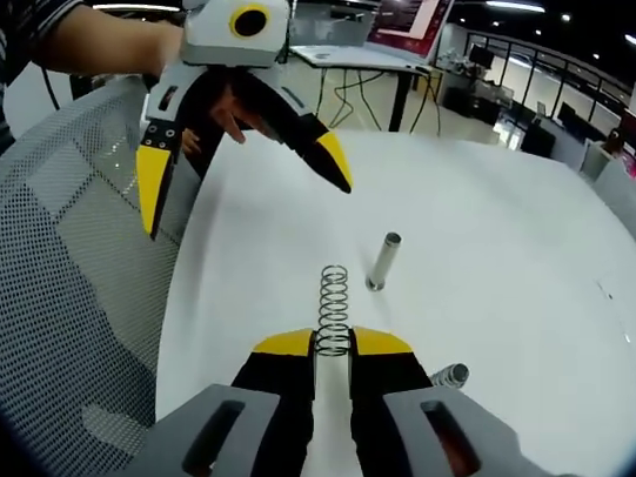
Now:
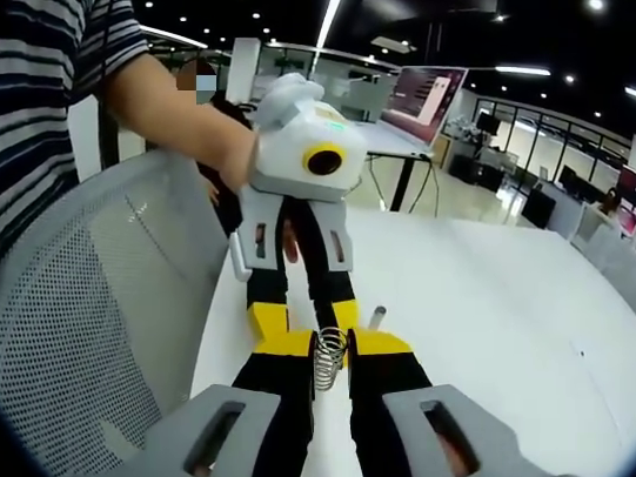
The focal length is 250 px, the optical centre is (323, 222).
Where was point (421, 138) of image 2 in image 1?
[415, 52]
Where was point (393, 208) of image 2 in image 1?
[391, 129]
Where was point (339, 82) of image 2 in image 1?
[321, 24]
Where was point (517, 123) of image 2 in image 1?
[512, 59]
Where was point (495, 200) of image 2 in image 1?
[493, 133]
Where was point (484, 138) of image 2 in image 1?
[478, 71]
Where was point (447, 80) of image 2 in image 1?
out of view
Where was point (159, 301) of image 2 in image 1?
[115, 256]
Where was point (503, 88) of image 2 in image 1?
[495, 23]
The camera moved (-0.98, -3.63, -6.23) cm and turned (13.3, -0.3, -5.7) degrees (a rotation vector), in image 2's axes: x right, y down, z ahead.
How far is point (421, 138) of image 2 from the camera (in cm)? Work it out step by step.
In image 1: (415, 52)
Lens distortion: too large to triangulate
Depth by eye ≈ 57.7 cm
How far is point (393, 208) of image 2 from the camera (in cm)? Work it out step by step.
In image 1: (391, 129)
Lens distortion: too large to triangulate
Depth by eye ≈ 87.5 cm
